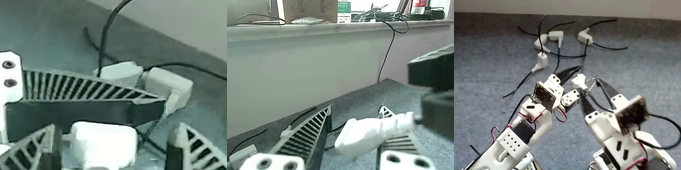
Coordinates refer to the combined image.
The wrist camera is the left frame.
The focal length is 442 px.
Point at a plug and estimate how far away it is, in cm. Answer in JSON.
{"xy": [102, 143], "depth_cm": 16.2}
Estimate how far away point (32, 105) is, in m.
0.173
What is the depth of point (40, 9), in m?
0.583
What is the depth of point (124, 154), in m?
0.160
